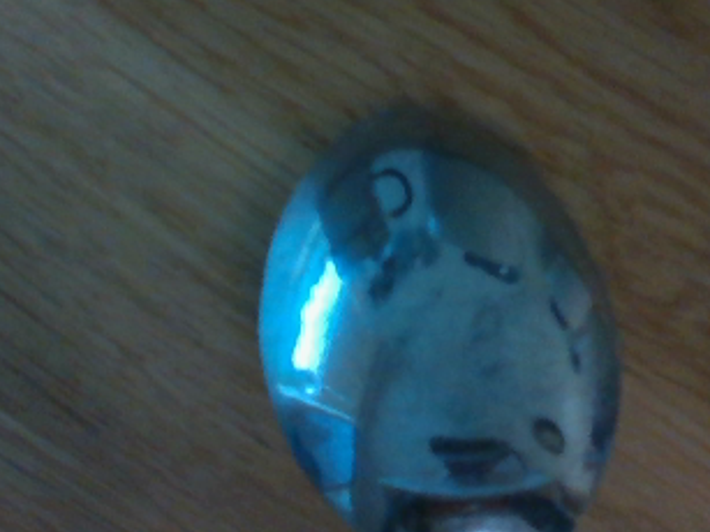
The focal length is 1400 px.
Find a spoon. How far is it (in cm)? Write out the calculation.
Pixel: (442, 357)
Opposite edges: (340, 511), (613, 342)
Span in the image = √((613 - 340)² + (511 - 342)²) = 321 px
True span ≈ 3.8 cm
Distance = focal length × true span / span in the image = 1400 × 3.8 / 321 = 16.6 cm
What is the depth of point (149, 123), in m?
0.189
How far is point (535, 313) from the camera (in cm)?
16.3
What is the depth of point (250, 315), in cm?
18.4
